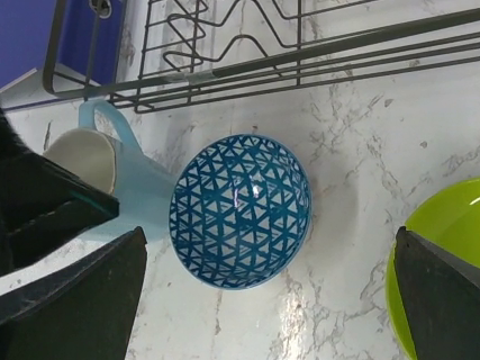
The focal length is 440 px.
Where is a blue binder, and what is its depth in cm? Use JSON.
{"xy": [18, 2], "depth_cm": 51.1}
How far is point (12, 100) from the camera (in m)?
0.527
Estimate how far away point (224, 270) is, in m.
0.339
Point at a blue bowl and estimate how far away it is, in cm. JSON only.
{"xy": [240, 210], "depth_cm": 37.7}
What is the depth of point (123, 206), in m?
0.322
